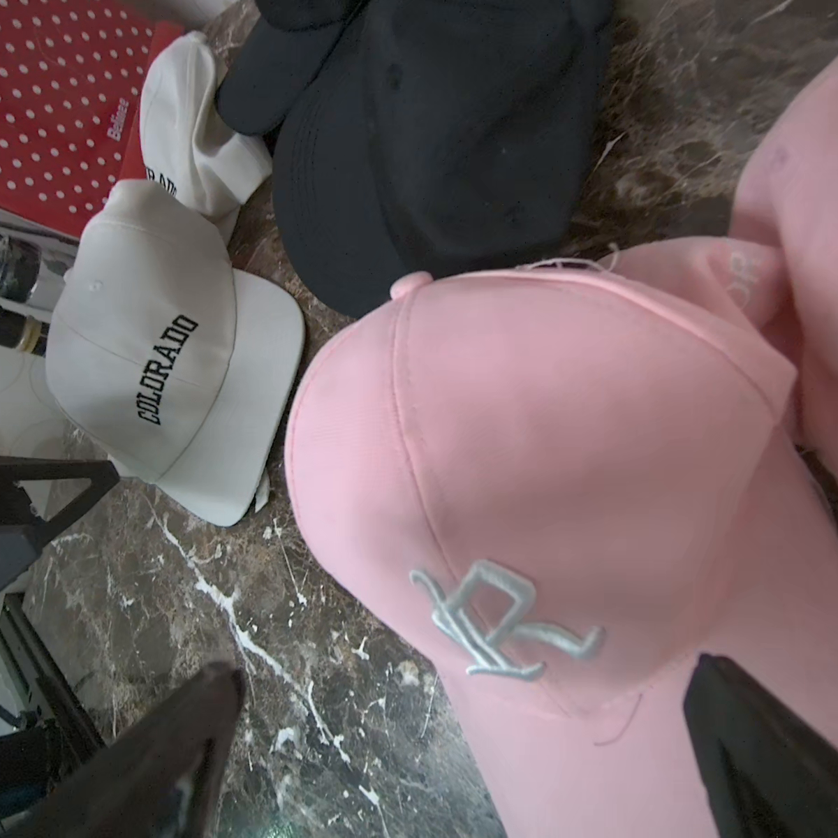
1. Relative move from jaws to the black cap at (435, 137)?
Left by 14 millimetres, up by 96 millimetres, forward by 136 millimetres
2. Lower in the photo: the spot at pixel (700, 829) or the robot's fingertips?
The spot at pixel (700, 829)
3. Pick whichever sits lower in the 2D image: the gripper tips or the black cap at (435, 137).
The gripper tips
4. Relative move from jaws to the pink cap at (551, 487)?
Right by 19 millimetres, up by 25 millimetres, forward by 29 millimetres
